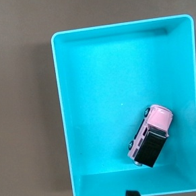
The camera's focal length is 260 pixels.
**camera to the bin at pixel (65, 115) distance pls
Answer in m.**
about 0.480 metres

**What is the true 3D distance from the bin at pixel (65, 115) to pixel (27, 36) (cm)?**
about 19.2 centimetres

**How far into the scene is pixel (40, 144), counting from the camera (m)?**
about 0.570 metres

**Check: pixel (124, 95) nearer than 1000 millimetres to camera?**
yep

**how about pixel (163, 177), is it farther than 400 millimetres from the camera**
yep

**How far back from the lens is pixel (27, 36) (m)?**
about 0.535 metres

